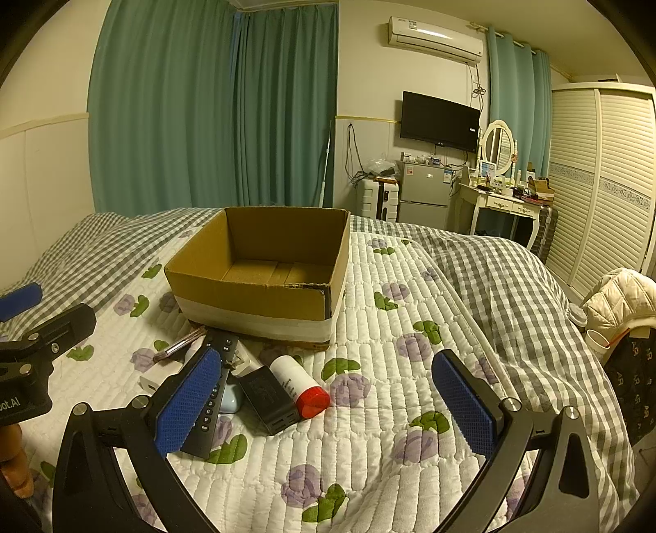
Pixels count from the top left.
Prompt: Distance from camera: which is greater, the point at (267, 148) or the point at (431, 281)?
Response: The point at (267, 148).

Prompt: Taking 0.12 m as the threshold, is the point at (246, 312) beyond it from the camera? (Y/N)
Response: Y.

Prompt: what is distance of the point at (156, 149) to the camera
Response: About 1.068 m.

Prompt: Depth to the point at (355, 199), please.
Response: About 2.187 m.

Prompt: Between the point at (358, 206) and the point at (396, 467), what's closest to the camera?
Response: The point at (396, 467).

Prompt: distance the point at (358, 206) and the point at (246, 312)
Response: About 1.832 m.

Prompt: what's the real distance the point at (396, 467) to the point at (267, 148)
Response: About 2.414 m.

